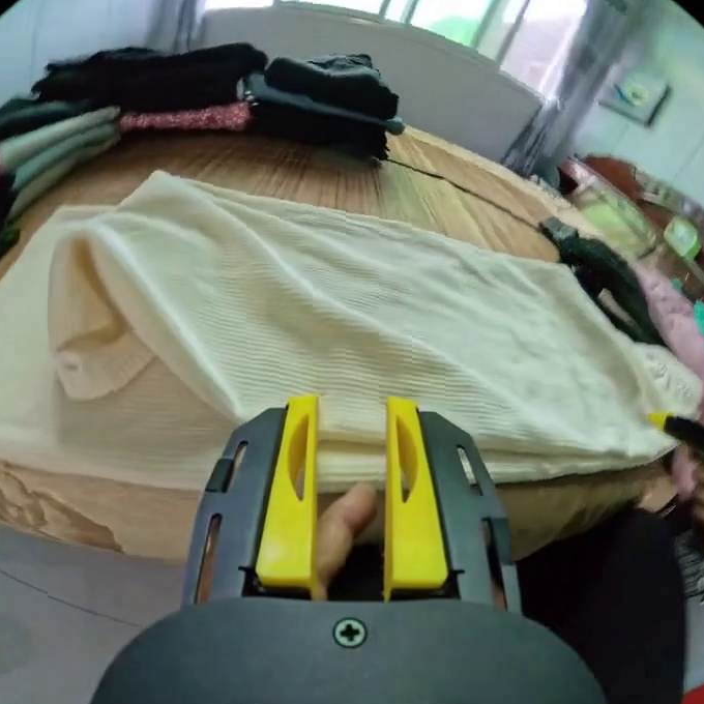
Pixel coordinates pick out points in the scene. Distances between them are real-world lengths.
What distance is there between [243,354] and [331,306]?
0.07 meters

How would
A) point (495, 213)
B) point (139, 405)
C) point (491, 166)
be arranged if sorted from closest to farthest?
point (139, 405) < point (495, 213) < point (491, 166)

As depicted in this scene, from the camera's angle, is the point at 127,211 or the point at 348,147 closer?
the point at 127,211

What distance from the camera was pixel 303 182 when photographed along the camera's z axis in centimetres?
39.1

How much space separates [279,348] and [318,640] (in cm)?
16.8

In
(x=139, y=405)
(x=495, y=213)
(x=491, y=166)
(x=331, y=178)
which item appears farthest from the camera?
(x=491, y=166)

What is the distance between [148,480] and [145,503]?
0.054 feet

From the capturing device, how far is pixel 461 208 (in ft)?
1.73

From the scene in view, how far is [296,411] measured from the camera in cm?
10.8

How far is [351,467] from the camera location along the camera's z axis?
0.15 meters

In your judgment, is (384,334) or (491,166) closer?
(384,334)

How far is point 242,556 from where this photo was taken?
0.184 feet

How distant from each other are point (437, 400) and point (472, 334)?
97 millimetres

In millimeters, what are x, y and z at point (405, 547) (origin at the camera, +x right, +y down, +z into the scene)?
(13, 47, 60)

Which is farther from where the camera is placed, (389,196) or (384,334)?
(389,196)

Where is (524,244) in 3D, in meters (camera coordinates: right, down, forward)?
(0.356, -0.238, 0.539)

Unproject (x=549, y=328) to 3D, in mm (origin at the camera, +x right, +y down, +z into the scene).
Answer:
(237, -37, 308)

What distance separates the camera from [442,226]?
429mm

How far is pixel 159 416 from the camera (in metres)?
0.14

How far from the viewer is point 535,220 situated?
2.513ft

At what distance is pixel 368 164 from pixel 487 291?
40.3 centimetres

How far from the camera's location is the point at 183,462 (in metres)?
0.14

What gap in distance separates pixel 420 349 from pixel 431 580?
165 millimetres
